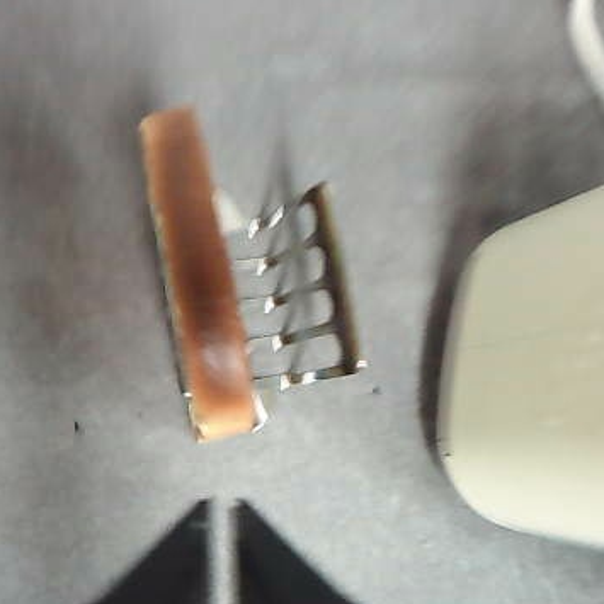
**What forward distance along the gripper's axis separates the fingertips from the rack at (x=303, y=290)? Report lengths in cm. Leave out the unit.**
25.2

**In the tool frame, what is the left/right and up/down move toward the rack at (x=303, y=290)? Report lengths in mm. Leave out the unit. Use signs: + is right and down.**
(+40, +25)

